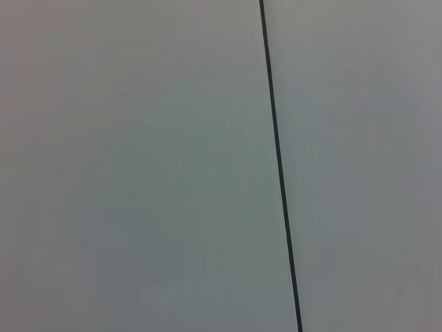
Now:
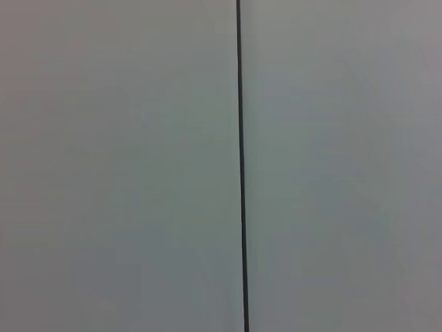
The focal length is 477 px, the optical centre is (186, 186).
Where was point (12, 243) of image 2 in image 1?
[77, 148]
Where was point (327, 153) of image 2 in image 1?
[346, 41]
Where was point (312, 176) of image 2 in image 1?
[333, 63]
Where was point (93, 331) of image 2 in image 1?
[156, 214]
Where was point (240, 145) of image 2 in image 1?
[265, 41]
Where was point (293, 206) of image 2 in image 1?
[317, 93]
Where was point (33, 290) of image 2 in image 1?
[101, 185]
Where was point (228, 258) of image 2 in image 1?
[262, 145]
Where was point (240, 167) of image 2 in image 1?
[267, 63]
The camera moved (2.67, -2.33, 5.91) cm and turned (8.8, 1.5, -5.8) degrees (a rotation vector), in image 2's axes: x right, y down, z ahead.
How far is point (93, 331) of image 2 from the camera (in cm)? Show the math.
In image 1: (156, 214)
Lens distortion: small
With the camera's turn undone = (156, 214) rotated by (-8.8, -1.5, 5.8) degrees = (136, 285)
Shift in y = 285 - 331 = -46 px
Pixels from centre = 285 - 186 = 99 px
Depth = (focal length * move down - pixels from centre * move ahead) / shift = (477 * (-2.33) - 99 * 5.91) / (-46) = (-1111.41 - 585.09) / (-46) = -1696.5 / (-46) = 36.9 cm
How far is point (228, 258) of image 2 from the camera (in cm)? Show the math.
In image 1: (262, 145)
Lens distortion: small
With the camera's turn undone = (262, 145) rotated by (-8.8, -1.5, 5.8) degrees = (249, 226)
Shift in y = 226 - 258 = -32 px
Pixels from centre = 226 - 186 = 40 px
Depth = (focal length * move down - pixels from centre * move ahead) / shift = (477 * (-2.33) - 40 * 5.91) / (-32) = (-1111.41 - 236.4) / (-32) = -1347.81 / (-32) = 42.1 cm
